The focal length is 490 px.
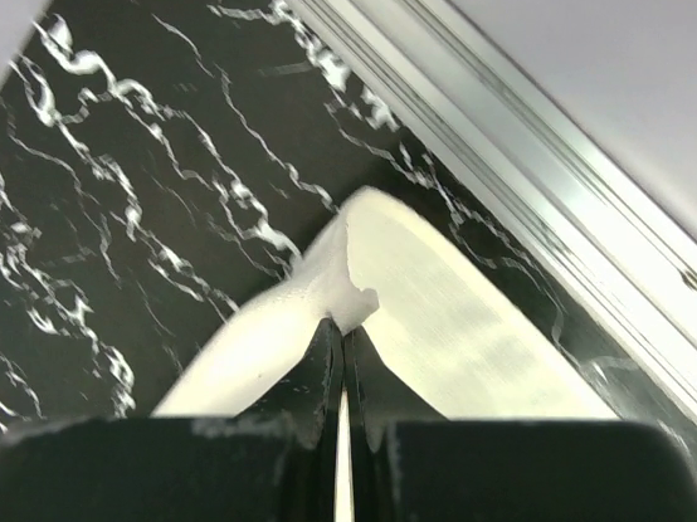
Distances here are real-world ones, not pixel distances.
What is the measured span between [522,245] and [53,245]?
311 mm

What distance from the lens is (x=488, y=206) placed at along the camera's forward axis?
0.823 ft

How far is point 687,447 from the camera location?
0.232m

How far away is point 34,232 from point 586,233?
36.2 centimetres

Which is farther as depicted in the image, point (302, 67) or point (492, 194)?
point (302, 67)

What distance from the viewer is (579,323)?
0.242 metres

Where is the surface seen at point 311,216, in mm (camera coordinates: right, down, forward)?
(-21, -25, 281)

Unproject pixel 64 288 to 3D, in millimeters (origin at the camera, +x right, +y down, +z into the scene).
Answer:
(-200, 20, 345)

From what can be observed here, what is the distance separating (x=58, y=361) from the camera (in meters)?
0.354

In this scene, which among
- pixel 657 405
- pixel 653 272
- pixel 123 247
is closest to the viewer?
pixel 657 405

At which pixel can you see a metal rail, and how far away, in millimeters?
(534, 203), 252 millimeters

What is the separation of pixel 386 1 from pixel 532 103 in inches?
3.72

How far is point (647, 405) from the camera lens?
0.773ft

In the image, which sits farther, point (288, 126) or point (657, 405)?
point (288, 126)

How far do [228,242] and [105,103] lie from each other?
0.125 meters

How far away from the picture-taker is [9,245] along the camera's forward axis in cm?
35.8

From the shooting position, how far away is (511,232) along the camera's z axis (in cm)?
24.8

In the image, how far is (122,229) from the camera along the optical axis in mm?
324
